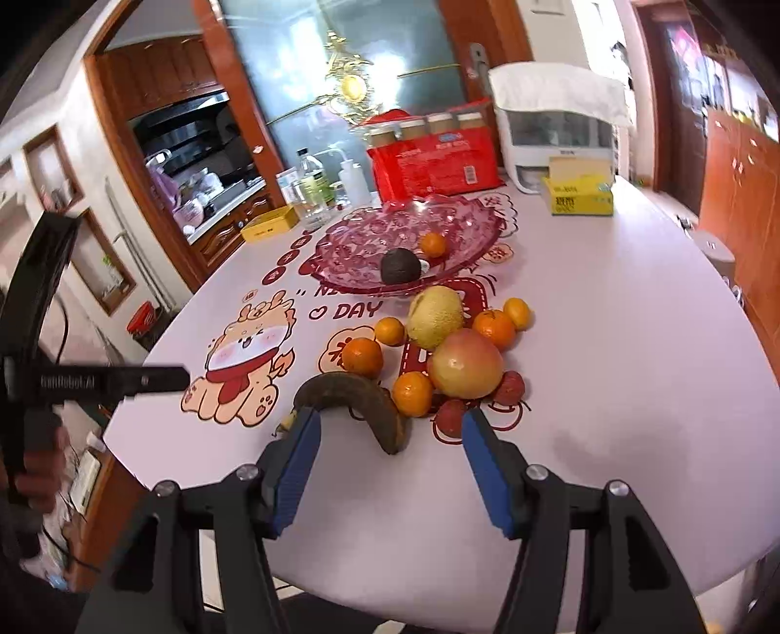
To grasp the red apple @ (466, 364), the gripper must open about 61 mm.
Comparing the yellow apple @ (435, 315) and the red apple @ (466, 364), the smaller distance from the camera belongs to the red apple.
The range from the camera to the blackened banana is 277 mm.
Measured in 3D, the distance from the blackened banana @ (356, 397) to the dark avocado @ (399, 266) is 187 mm.
